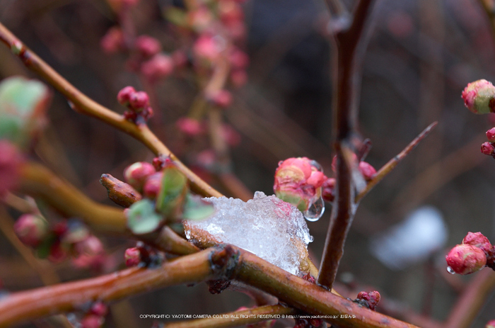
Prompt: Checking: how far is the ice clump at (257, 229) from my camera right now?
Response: 12.4 centimeters

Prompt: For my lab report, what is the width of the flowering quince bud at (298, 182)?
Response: 1.1 centimeters

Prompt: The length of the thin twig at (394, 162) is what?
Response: 2.2 centimeters

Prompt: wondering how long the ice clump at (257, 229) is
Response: 2.8 centimeters

